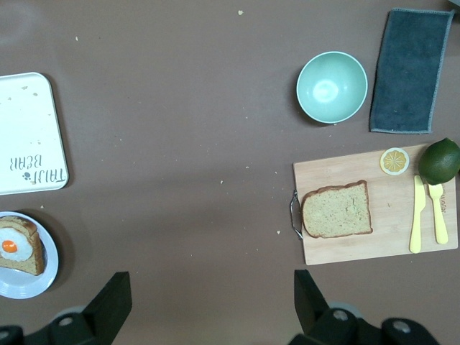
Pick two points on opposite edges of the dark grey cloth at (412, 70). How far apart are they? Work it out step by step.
Physical span ≈ 12.7 cm
Edge pixels: (377, 63), (439, 76)
Span in the image = √((439 − 377)² + (76 − 63)²) = 63 px
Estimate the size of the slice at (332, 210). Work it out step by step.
Physical span ≈ 14.2 cm
Edge pixels: (302, 214), (368, 206)
Span in the image = √((368 − 302)² + (214 − 206)²) = 66 px
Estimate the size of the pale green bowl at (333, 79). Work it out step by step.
Physical span ≈ 13.4 cm
Edge pixels: (306, 113), (357, 61)
Span in the image = √((357 − 306)² + (113 − 61)²) = 73 px
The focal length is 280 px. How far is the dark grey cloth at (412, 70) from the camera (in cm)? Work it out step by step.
Distance from the camera = focal length × physical span ÷ span in the image = 280 × 12.7 ÷ 63 = 56.4 cm
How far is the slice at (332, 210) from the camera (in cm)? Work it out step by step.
Distance from the camera = focal length × physical span ÷ span in the image = 280 × 14.2 ÷ 66 = 60.2 cm
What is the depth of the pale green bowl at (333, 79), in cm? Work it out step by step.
Distance from the camera = focal length × physical span ÷ span in the image = 280 × 13.4 ÷ 73 = 51.4 cm
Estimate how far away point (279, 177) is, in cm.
61.7
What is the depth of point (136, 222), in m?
0.657
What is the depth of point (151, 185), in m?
0.640
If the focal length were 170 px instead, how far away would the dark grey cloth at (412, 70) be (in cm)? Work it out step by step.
Distance from the camera = focal length × physical span ÷ span in the image = 170 × 12.7 ÷ 63 = 34.3 cm
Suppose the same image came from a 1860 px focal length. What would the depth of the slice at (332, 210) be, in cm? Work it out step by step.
Distance from the camera = focal length × physical span ÷ span in the image = 1860 × 14.2 ÷ 66 = 400.2 cm
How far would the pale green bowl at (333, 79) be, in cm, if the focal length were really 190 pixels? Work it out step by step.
Distance from the camera = focal length × physical span ÷ span in the image = 190 × 13.4 ÷ 73 = 34.9 cm
